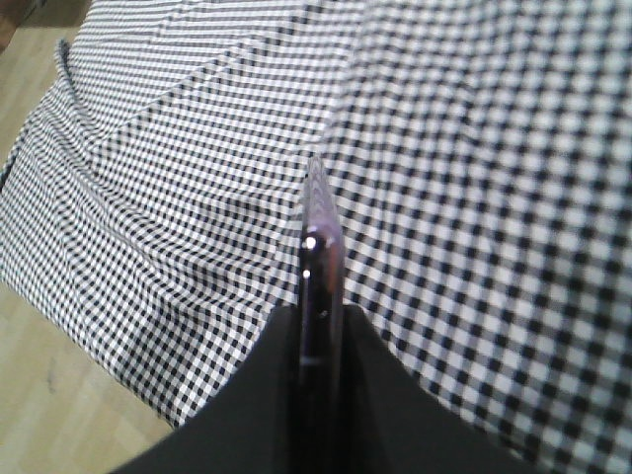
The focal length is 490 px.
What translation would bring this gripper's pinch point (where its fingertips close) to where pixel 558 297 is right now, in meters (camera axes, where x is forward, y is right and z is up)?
(0.253, 0.183, -0.027)

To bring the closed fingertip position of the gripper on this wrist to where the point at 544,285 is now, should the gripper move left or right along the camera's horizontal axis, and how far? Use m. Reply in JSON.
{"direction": "right", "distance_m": 0.176}

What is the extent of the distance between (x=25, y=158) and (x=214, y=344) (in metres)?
0.871

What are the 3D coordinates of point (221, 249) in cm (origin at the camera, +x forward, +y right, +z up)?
(73.7, -14.2, -4.1)

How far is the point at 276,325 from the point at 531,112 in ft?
1.334

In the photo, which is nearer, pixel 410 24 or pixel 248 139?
pixel 410 24

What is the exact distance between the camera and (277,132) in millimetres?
752

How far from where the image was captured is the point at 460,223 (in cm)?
43.9

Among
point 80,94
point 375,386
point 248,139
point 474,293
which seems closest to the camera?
point 375,386

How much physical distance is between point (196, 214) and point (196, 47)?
368mm

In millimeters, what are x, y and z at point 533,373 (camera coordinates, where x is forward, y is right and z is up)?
(372, 164, -115)

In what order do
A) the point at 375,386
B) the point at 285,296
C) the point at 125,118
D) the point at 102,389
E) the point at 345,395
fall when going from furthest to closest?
the point at 102,389 → the point at 125,118 → the point at 285,296 → the point at 345,395 → the point at 375,386

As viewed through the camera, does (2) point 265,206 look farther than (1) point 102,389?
No

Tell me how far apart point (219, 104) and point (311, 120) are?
0.725ft

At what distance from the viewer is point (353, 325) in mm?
108

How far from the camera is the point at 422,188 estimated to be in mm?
478

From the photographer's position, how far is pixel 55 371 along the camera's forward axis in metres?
1.699

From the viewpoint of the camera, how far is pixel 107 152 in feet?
3.292

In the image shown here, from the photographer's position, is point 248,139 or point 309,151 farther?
point 248,139

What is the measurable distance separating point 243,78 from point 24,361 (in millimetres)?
1574

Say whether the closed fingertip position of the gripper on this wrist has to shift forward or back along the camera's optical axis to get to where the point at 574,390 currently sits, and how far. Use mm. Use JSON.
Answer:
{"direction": "forward", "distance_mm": 234}

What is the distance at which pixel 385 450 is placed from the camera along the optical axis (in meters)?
0.070

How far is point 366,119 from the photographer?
554 mm

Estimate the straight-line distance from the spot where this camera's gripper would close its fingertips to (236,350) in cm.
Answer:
56.8

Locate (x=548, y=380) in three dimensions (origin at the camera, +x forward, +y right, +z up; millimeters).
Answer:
(365, 172, -117)

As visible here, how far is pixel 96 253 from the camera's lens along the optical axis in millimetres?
912

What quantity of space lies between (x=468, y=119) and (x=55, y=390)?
170.4 cm
